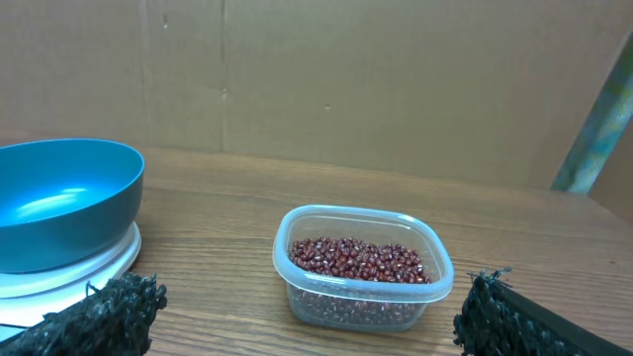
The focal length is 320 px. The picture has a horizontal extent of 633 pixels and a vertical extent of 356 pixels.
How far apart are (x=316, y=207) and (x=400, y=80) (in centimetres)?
33.6

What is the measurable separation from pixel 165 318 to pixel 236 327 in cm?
6.4

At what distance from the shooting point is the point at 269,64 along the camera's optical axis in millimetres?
564

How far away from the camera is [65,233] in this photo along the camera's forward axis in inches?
9.92

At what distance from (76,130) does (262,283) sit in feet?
1.79

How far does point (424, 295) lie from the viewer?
0.25m

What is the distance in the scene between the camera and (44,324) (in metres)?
0.06

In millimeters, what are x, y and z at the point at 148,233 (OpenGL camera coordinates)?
(-200, -70, -388)

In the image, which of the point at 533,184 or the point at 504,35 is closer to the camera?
the point at 504,35

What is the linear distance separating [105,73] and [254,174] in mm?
334

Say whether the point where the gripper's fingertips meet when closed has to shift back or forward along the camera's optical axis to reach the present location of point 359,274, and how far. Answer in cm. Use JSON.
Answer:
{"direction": "forward", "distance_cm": 19.3}

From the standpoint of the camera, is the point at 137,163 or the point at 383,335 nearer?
the point at 383,335

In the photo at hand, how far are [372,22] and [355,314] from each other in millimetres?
458

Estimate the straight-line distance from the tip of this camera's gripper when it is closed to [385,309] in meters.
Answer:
0.19

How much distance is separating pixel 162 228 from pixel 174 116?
0.29 metres

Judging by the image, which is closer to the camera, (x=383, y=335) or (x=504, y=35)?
(x=383, y=335)

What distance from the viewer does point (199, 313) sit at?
0.961 feet

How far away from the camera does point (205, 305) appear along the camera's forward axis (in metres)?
0.30

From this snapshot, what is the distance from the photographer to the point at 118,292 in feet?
0.26

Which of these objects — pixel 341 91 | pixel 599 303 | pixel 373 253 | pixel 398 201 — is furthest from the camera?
pixel 341 91

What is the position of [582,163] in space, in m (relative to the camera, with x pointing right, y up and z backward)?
(0.518, 0.024, -0.613)

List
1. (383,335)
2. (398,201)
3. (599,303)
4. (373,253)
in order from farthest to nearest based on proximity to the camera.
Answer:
(398,201)
(599,303)
(373,253)
(383,335)

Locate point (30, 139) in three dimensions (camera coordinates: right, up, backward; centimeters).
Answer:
(-53.2, 6.8, -59.7)

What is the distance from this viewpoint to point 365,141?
0.61m

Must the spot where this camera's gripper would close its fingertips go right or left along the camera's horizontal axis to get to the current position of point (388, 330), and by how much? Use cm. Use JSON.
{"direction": "right", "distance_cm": 6.7}

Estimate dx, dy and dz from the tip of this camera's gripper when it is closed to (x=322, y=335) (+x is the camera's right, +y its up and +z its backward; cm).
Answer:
(0.9, -10.7, -19.0)

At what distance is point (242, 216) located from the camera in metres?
0.44
